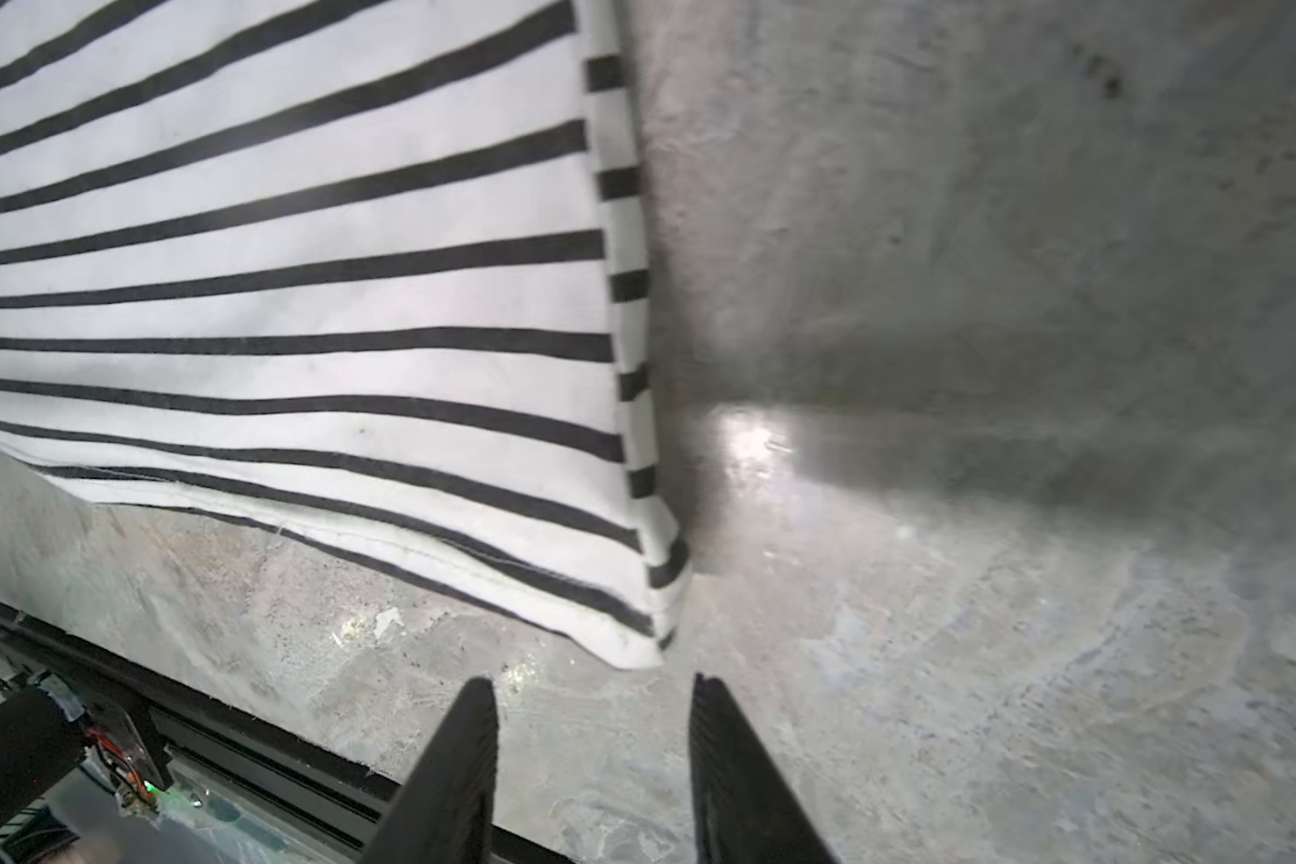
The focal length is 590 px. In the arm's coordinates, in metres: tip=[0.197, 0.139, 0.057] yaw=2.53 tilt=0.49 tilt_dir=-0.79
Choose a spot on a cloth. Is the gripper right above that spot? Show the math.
Cloth: pixel (230, 109)
Where the gripper would land: (680, 536)
Gap right in the image ≈ -0.128 m
Gap up in the image ≈ 0.085 m
Image right, in the arm's axes = (cos(yaw), sin(yaw)) = (cos(2.53), sin(2.53)) = (-0.819, 0.574)
Image up, in the arm's axes = (-sin(yaw), cos(yaw)) = (-0.574, -0.819)
Move = gap right · image right + gap up · image up = -0.128 · (-0.819, 0.574) + 0.085 · (-0.574, -0.819) = (0.056, -0.143) m
Target = tip + move = (0.197, 0.139) + (0.056, -0.143) = (0.253, -0.004) m
Distance to move = √(0.056² + (-0.143)²) = 0.154 m
Lined up (within 0.02 m)? 0.154 ≥ 0.02, so no
